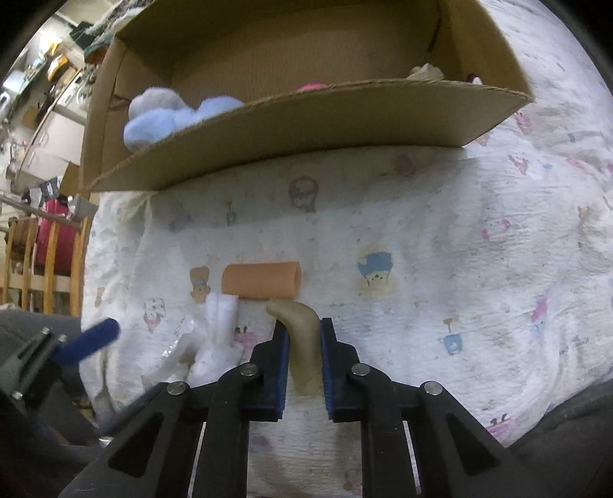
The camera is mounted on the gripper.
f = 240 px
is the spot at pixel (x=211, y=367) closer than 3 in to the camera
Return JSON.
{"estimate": false}
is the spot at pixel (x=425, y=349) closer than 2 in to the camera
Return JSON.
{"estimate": false}
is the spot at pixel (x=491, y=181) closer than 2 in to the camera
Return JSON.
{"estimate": false}
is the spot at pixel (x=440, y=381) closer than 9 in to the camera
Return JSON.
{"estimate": true}
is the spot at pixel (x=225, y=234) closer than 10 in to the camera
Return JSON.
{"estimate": true}
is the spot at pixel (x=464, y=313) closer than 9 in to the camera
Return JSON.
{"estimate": true}
